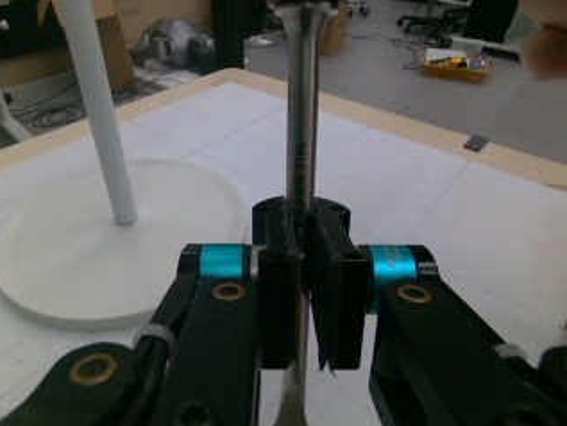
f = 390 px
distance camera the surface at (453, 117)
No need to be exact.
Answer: About 7 feet
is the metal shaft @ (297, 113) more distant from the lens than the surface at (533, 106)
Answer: No
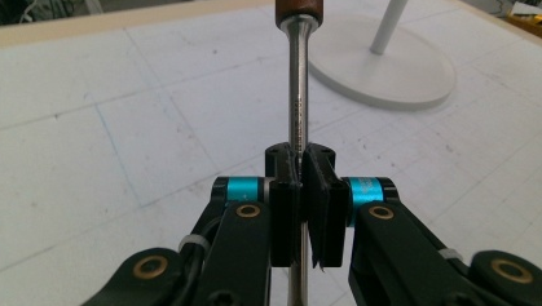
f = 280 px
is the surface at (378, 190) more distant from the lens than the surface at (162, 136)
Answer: No
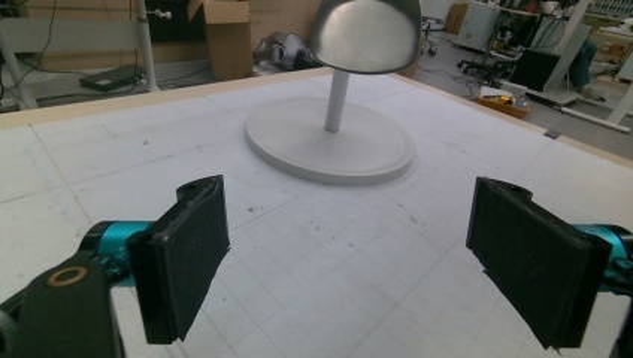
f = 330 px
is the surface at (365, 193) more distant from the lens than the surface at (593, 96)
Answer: No
